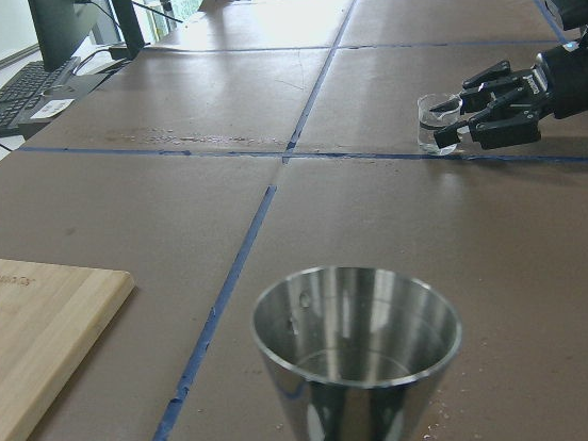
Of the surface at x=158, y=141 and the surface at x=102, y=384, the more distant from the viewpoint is the surface at x=158, y=141.
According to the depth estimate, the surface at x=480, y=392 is 329 millimetres from the camera.
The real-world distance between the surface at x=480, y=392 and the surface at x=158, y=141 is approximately 526 millimetres.
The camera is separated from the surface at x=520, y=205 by 484 millimetres.
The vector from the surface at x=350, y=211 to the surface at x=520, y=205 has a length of 168 millimetres.
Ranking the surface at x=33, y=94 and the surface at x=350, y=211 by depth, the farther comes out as the surface at x=33, y=94.
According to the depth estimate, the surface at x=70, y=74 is 1226 millimetres from the camera.
